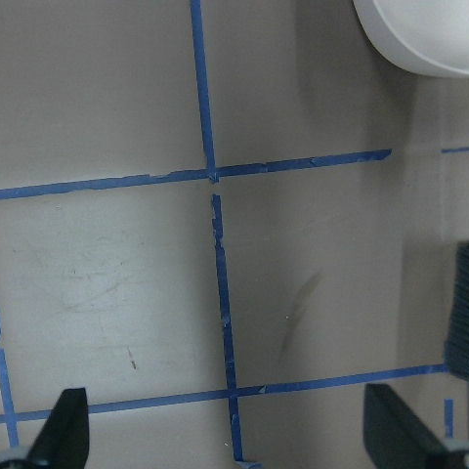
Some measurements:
**Relative to the gripper, how far over to the left or right is the white dustpan @ [437, 38]? [meters] Positive means right.**
+0.231

**What vertical offset, in the gripper frame, lies between the white dustpan @ [437, 38] and the gripper's approach axis? [meters] Count up as positive.**
+0.218

**What forward advance puts the fingertips level with the white dustpan @ [437, 38]? [meters]**
0.313

